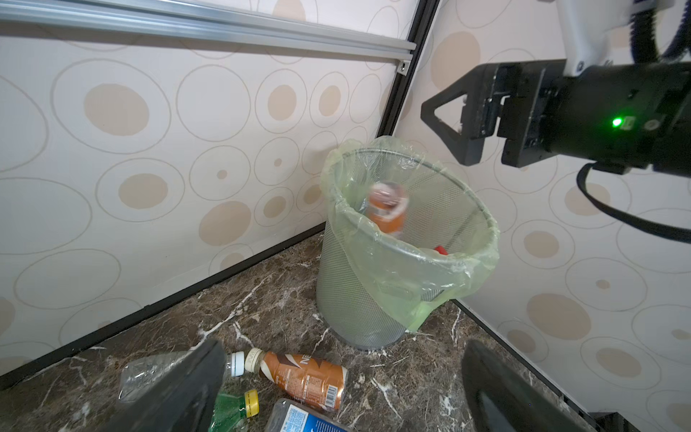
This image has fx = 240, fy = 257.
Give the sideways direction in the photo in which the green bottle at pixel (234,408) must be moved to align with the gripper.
right

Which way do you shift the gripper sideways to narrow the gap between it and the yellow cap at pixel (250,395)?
left

